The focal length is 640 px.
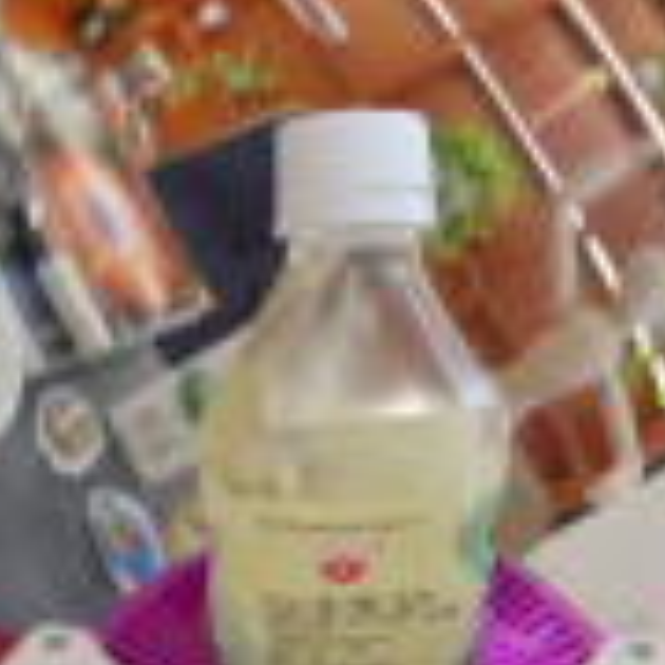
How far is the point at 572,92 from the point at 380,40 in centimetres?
78.0

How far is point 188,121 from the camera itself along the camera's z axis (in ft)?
7.970

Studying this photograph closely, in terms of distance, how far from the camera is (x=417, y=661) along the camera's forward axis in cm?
9.7

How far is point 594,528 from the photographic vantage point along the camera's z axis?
1.185 m

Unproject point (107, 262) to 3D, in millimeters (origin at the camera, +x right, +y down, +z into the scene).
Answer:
(-135, -41, 370)

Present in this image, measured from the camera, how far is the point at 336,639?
9.6 cm

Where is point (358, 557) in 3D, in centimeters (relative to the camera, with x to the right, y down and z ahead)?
(0.4, 3.4, 9.3)

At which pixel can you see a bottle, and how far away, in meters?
[343, 572], 0.094 meters

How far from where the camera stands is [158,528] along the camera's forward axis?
0.351m

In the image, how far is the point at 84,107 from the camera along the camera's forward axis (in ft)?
1.426

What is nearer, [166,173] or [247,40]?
[166,173]

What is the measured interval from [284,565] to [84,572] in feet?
0.775

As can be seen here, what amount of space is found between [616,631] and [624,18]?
224.3 centimetres

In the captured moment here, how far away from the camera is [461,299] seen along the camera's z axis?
7.824 feet

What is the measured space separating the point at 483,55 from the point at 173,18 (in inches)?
49.23

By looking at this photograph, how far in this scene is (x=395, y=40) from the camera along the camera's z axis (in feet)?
7.715

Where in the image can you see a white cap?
(358, 181)

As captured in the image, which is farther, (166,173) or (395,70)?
(395,70)

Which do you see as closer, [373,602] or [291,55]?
[373,602]
